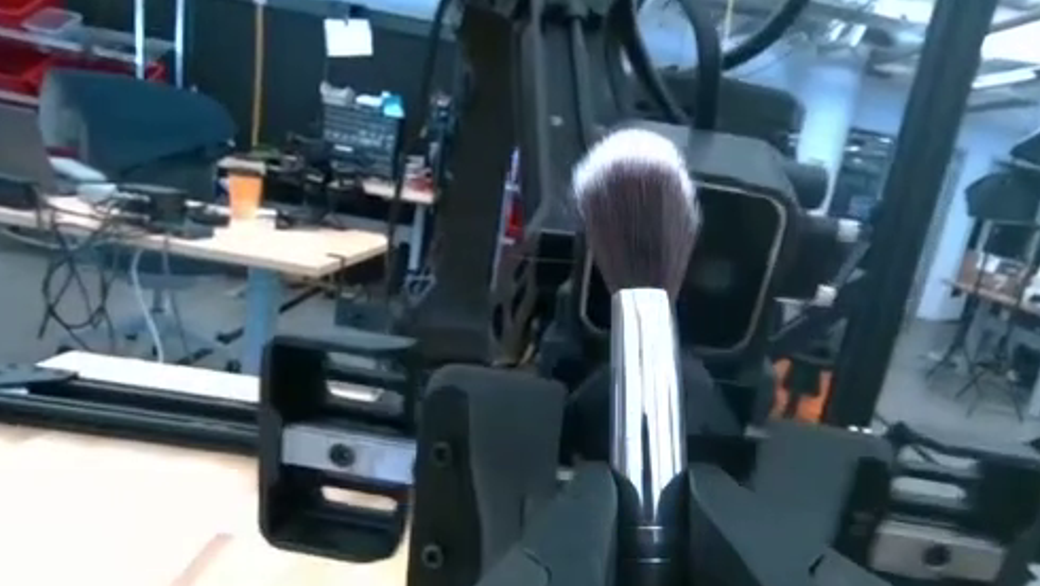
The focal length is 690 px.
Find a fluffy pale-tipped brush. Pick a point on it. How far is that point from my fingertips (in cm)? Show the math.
Where the fingertips would meet: at (655, 502), depth ≈ 11.0 cm
Fluffy pale-tipped brush: at (631, 177), depth ≈ 11.9 cm
Forward = object depth − fingertip depth = 11.9 − 11.0 = 0.9 cm
Right of the fingertips ≈ -0.3 cm
Down from the fingertips ≈ -5.4 cm
Straight-line distance = √(forward² + right² + down²) = √(0.9² + (-0.3)² + (-5.4)²) = 5.5 cm
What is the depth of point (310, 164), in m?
2.21
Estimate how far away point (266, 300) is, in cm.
200.3
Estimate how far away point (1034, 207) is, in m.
4.40
